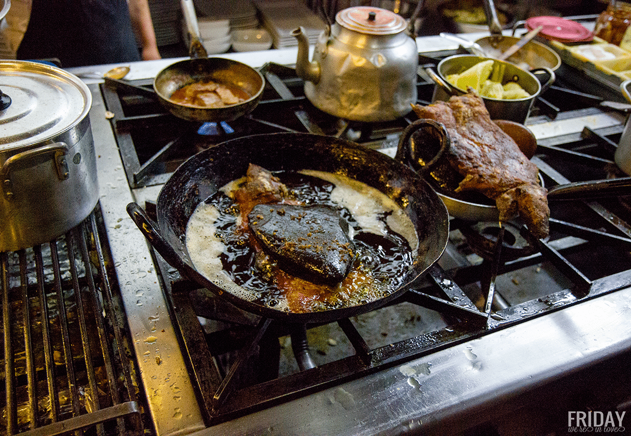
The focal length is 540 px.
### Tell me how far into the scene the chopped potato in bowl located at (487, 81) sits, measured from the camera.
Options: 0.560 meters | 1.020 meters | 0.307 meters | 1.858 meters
1.020 meters

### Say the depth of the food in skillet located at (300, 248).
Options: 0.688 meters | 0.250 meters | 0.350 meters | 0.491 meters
0.688 meters

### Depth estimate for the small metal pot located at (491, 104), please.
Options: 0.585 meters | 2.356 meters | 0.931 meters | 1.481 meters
0.931 meters

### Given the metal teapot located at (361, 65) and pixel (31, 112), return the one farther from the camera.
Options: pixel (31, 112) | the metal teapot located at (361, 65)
the metal teapot located at (361, 65)

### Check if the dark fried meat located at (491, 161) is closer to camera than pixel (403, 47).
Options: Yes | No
Yes

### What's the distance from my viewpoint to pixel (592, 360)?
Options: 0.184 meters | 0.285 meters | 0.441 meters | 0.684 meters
0.684 meters

